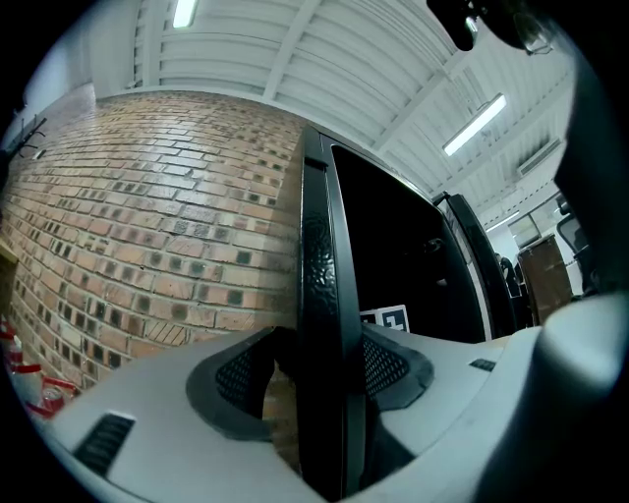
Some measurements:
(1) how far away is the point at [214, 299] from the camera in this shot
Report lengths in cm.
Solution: The point at [214, 299] sits about 33.0 centimeters away.
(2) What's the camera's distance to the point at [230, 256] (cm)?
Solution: I'd say 39.4 centimeters.
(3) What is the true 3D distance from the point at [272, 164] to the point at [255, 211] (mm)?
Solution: I get 307 millimeters.
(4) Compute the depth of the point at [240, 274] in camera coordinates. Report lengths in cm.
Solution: Depth: 38.7 centimeters.
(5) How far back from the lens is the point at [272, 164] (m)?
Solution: It's about 0.633 meters away.
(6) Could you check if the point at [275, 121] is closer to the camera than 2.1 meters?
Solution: Yes.
